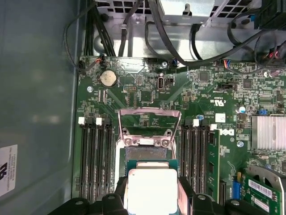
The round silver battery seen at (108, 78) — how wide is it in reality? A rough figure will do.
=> 21 millimeters
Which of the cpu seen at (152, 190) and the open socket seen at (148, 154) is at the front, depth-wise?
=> the cpu
